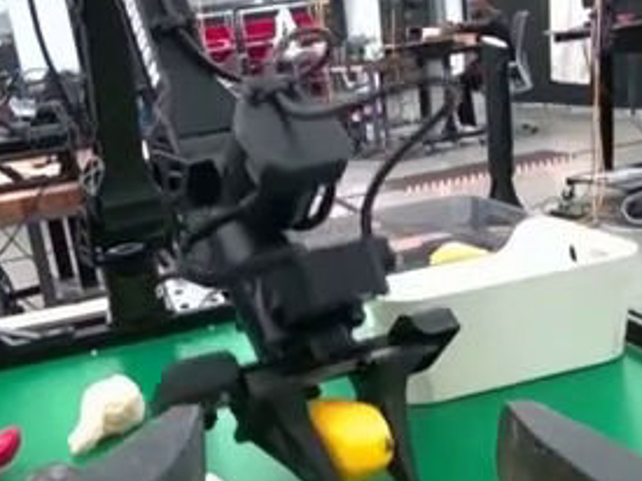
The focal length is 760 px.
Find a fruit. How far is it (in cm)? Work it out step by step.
Position in the image: (349, 421)
Opposite edges: (337, 400), (376, 472)
Apparent span = sqrt((376 - 337)^2 + (472 - 400)^2) = 82 px
Real span: about 4.4 cm
Depth = focal length * real span / apparent span = 760 * 4.4 / 82 = 40.8 cm
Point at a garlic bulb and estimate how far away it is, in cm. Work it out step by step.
Position in the image: (115, 409)
Opposite edges: (78, 423), (141, 393)
Apparent span = sqrt((141 - 78)^2 + (423 - 393)^2) = 70 px
Real span: about 5.0 cm
Depth = focal length * real span / apparent span = 760 * 5.0 / 70 = 54.3 cm
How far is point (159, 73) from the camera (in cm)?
50.2
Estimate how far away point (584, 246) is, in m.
0.596
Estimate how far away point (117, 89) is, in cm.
65.1
